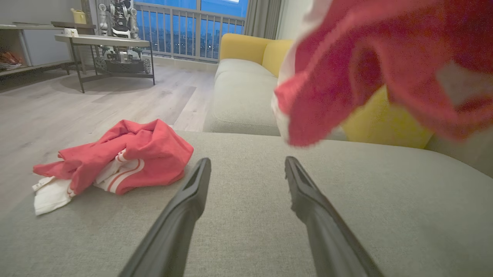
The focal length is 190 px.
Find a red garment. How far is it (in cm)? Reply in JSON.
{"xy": [146, 145], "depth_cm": 25.3}
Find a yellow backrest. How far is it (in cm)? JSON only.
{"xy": [278, 46], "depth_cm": 182.7}
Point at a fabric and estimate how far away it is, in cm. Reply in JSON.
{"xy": [409, 197], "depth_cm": 32.6}
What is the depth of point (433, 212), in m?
0.301
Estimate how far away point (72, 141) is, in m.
0.965
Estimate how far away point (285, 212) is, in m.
0.268
